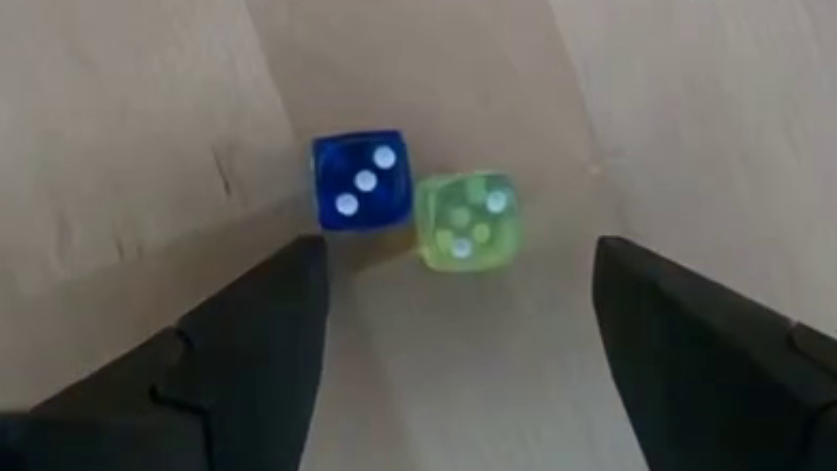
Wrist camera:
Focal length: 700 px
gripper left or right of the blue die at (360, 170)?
right
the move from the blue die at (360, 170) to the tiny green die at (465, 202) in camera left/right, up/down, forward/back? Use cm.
1.5 right, 0.5 down, 0.3 forward
